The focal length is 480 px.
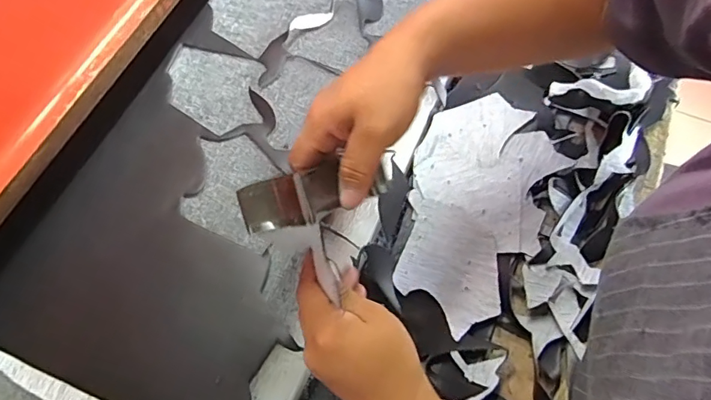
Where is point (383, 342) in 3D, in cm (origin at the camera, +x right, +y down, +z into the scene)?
(2.0, 9.9, 33.6)

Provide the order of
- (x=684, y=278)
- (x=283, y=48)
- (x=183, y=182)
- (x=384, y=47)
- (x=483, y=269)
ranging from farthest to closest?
(x=283, y=48), (x=183, y=182), (x=483, y=269), (x=384, y=47), (x=684, y=278)

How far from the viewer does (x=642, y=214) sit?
27.7 cm

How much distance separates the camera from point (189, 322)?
47.0cm

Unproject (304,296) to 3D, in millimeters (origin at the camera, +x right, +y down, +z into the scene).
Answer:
(-37, 71, 350)

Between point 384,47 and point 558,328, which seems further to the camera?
point 558,328

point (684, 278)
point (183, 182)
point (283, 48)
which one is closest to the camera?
point (684, 278)

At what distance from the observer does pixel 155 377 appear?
43.5 cm

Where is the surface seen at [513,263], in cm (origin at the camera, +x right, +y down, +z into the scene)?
(15.4, 6.2, 46.7)

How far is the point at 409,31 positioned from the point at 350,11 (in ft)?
0.974

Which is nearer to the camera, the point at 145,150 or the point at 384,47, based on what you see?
the point at 384,47

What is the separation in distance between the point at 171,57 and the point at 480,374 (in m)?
0.479

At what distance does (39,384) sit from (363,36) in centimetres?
48.4

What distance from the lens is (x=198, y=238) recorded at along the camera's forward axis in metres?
0.504

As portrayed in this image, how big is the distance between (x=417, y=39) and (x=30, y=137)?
1.218 ft

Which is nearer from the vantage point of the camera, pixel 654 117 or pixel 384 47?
pixel 384 47

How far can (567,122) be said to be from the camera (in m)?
0.538

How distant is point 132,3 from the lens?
0.523 m

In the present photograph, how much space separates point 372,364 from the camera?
1.069ft

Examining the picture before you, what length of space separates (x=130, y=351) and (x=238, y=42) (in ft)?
1.186

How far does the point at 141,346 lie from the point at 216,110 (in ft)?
0.844

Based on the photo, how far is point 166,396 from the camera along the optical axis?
1.400 feet

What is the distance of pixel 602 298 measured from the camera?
28.5 centimetres
